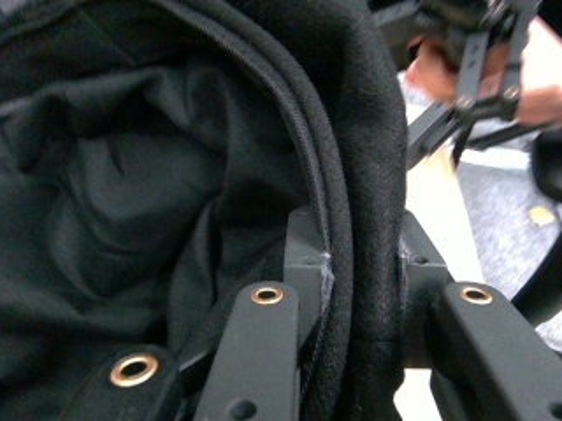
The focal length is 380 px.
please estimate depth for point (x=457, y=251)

27.9 cm

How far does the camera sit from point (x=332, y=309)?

8.3 cm

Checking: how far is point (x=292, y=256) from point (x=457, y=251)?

23.5 cm

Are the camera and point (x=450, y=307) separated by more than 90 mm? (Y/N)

N

